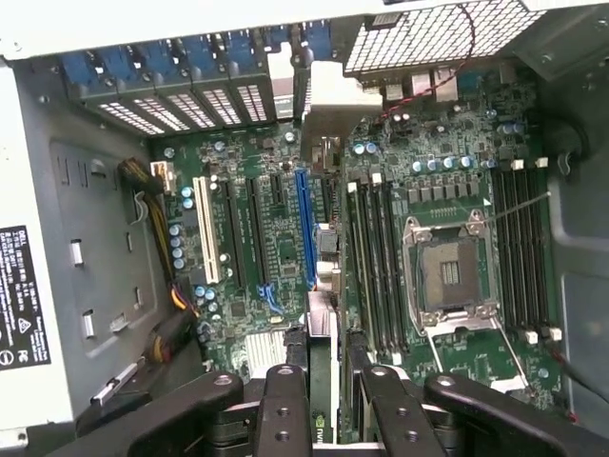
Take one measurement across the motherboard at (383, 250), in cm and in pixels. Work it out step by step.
True span: about 31.8 cm
Edges: (174, 268), (548, 237)
Apparent span = sqrt((548 - 174)^2 + (268 - 237)^2) = 375 px
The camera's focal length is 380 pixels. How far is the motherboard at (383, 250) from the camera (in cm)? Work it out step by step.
Distance from the camera = focal length * true span / apparent span = 380 * 31.8 / 375 = 32.2 cm
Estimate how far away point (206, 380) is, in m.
0.10
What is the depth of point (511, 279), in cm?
32.0
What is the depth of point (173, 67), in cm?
19.5
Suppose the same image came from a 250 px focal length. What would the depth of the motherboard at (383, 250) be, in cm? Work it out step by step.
Distance from the camera = focal length * true span / apparent span = 250 * 31.8 / 375 = 21.2 cm
